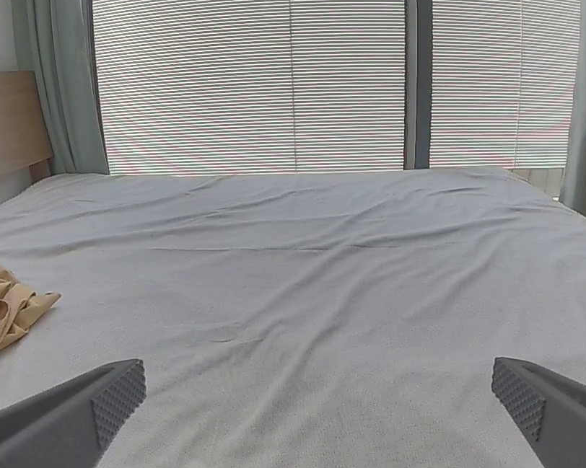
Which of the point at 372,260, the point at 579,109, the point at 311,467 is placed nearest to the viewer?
the point at 311,467

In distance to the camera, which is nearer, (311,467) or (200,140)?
(311,467)

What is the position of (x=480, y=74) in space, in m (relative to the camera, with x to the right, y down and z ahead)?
(0.758, -0.627, 1.309)

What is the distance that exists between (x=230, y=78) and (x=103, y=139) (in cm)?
64.2

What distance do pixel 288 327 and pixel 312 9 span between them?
1300 mm

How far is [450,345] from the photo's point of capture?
1.711 ft

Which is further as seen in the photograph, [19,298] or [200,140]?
[200,140]

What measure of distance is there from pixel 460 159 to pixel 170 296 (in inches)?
49.85

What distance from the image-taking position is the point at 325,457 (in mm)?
380

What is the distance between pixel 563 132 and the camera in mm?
1355

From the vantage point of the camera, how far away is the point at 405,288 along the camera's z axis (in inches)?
26.44

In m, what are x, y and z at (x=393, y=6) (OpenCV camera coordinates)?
(0.412, -0.929, 1.325)

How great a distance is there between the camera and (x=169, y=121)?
154.9 centimetres

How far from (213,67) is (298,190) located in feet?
2.242

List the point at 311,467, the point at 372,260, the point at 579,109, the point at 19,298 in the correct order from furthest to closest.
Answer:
the point at 579,109, the point at 372,260, the point at 19,298, the point at 311,467

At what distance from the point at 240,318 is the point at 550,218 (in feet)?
2.835

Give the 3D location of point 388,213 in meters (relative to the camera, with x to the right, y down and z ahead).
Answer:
(0.262, -0.052, 1.008)

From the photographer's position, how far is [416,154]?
1.437 meters

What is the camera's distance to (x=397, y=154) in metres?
1.577

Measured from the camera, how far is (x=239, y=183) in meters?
1.341

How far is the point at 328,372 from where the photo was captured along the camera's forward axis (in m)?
0.498

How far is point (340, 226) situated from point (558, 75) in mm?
1227

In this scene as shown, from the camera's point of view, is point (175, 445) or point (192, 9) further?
point (192, 9)
